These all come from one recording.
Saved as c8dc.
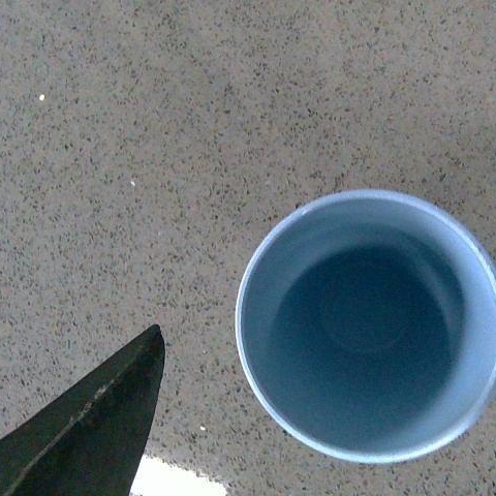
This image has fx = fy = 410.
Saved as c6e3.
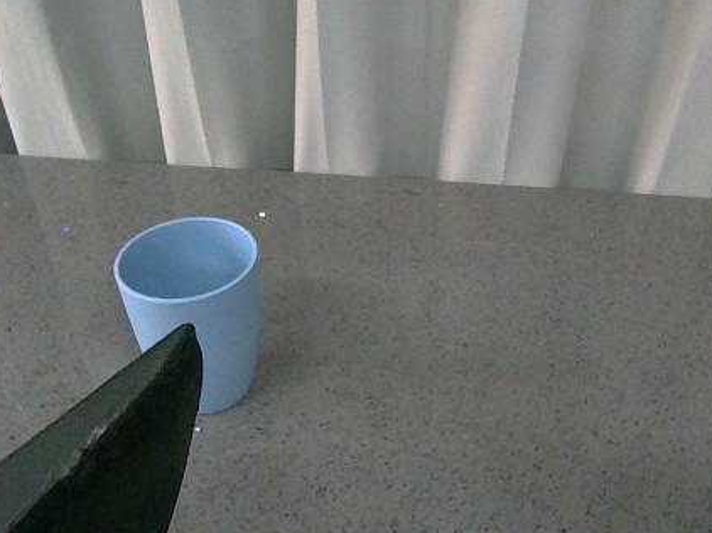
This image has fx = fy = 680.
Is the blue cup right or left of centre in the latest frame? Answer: Left
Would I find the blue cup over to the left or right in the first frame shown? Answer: Right
